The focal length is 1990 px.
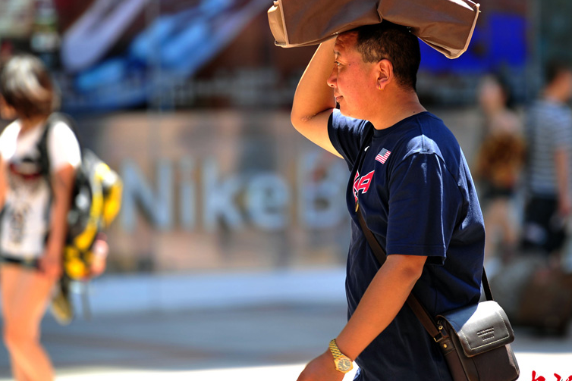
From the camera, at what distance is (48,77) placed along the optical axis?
35.8ft

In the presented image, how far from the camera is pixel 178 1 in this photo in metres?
20.3

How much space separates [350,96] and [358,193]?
11.1 inches

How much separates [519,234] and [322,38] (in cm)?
1584

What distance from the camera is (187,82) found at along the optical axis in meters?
20.6

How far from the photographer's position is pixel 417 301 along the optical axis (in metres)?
5.46

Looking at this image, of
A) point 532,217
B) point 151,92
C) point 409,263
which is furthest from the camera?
point 151,92

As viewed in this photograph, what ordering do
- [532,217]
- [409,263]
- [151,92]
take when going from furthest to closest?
[151,92] → [532,217] → [409,263]

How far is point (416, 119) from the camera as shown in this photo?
5.60m

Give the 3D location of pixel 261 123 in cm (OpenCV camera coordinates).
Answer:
(-26, -71, 2125)

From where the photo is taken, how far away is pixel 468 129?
22396 millimetres

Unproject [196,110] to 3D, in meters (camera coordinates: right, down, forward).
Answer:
(-0.94, -0.84, 20.68)

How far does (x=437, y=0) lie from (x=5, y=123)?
564 inches

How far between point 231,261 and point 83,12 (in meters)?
3.19

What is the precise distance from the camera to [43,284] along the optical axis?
10519 mm

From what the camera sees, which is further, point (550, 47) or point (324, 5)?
point (550, 47)

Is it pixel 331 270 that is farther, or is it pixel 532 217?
pixel 331 270

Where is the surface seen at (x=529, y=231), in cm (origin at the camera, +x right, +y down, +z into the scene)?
(211, 35, 1719)

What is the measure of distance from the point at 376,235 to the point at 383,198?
0.49ft

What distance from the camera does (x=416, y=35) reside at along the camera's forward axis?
555cm

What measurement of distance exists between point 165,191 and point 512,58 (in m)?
4.44

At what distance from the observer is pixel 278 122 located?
21.4m

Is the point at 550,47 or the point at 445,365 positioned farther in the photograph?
the point at 550,47
